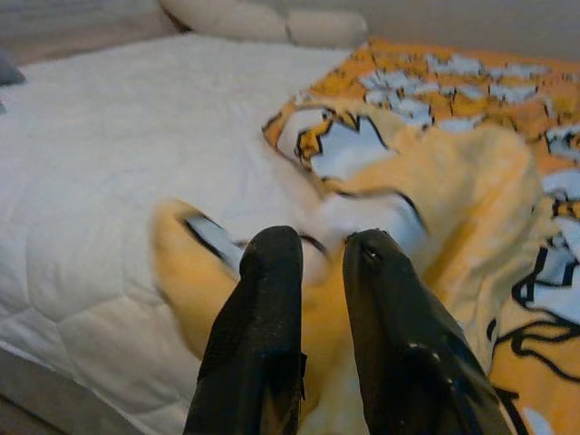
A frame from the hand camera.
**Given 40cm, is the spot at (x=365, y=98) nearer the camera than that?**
no

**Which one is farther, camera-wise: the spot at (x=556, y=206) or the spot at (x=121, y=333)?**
spot at (x=556, y=206)

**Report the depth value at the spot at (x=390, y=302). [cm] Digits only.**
6.8

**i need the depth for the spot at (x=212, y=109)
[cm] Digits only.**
70.7

